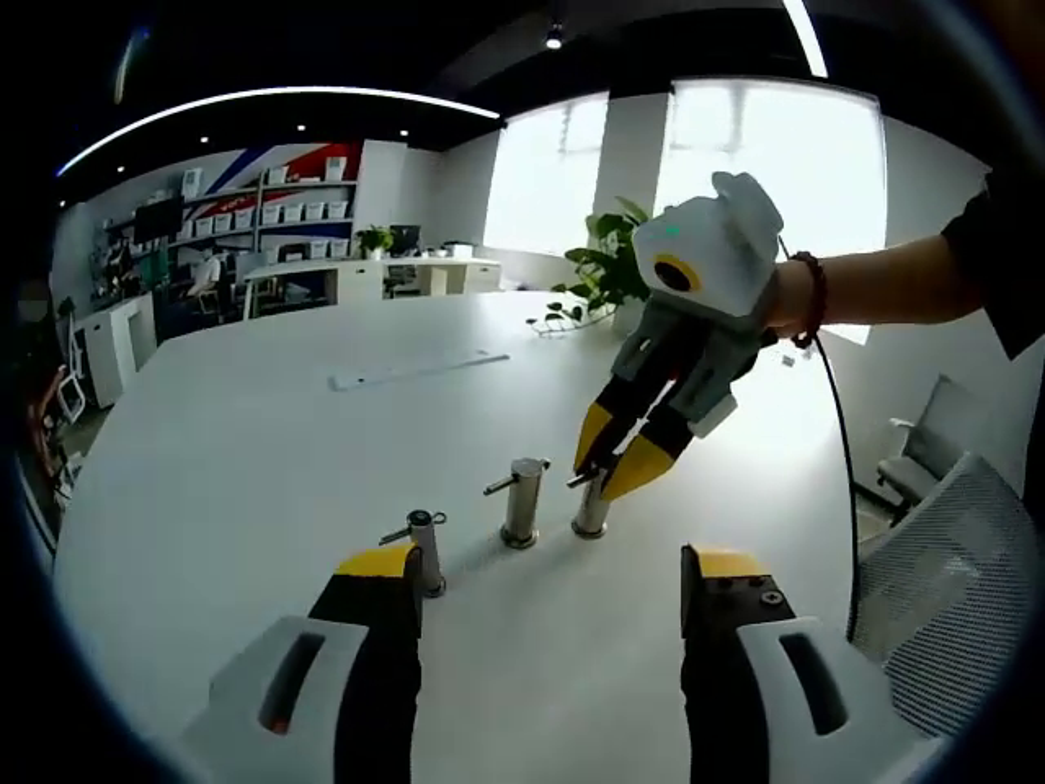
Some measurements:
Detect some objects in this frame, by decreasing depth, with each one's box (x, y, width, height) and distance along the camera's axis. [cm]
white storage box: [328, 201, 20, 18]; 370.8 cm
white storage box: [325, 157, 21, 24]; 341.5 cm
black monitor: [389, 225, 31, 31]; 331.1 cm
green potted plant: [356, 225, 38, 35]; 273.2 cm
green potted plant: [545, 198, 105, 135]; 77.3 cm

